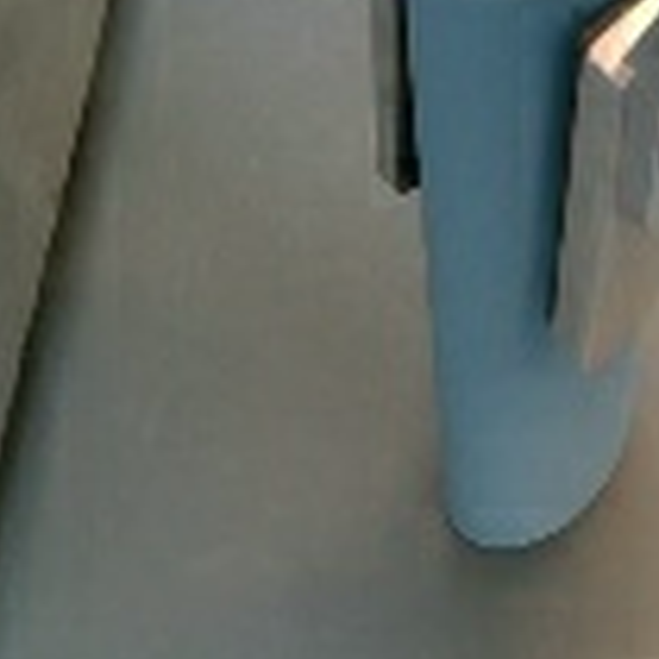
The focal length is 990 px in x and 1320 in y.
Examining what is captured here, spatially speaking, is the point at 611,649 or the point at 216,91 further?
the point at 216,91

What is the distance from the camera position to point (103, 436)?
218 millimetres

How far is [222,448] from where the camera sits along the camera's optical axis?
0.691ft

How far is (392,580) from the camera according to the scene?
7.44 inches

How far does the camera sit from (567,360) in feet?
0.515

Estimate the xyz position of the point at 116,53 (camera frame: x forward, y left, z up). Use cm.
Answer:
(28.0, 5.7, 5.6)

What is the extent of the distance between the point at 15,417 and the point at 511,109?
0.140m

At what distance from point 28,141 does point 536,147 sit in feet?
0.502

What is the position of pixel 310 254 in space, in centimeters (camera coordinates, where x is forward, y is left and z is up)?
(23.3, 0.4, 1.3)

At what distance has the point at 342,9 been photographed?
0.274 metres

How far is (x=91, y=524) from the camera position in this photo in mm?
208

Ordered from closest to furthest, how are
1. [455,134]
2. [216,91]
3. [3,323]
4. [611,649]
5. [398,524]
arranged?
[455,134], [611,649], [398,524], [3,323], [216,91]

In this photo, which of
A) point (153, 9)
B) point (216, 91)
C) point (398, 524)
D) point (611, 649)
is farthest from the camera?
point (153, 9)

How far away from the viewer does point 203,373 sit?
221mm

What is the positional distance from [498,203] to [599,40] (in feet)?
0.086

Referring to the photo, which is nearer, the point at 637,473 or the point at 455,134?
the point at 455,134

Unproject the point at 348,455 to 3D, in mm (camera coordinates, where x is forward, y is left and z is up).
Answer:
(204, -4, -20)

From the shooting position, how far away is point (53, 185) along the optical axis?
0.807 feet

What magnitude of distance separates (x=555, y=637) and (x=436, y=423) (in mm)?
44

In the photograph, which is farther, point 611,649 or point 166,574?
point 166,574

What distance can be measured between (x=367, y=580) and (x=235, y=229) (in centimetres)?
8.0

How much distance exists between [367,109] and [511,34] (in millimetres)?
135

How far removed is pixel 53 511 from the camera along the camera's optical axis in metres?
0.211
